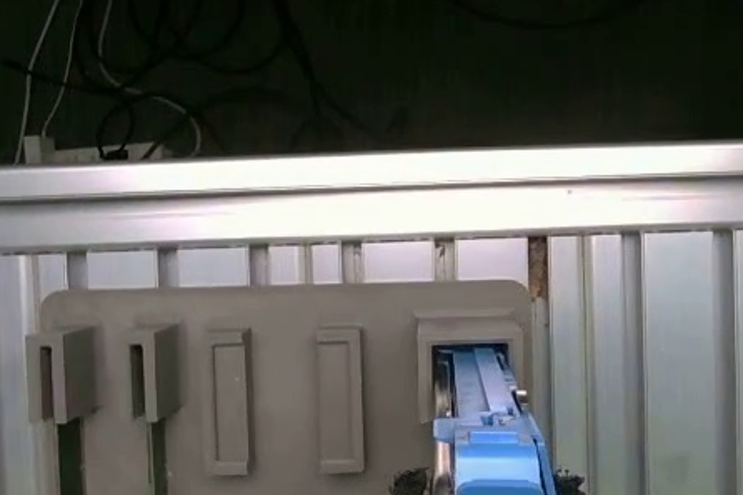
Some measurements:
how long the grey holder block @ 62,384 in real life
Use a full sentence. Tip to tip, the grey holder block @ 62,384 measures about 36 mm.
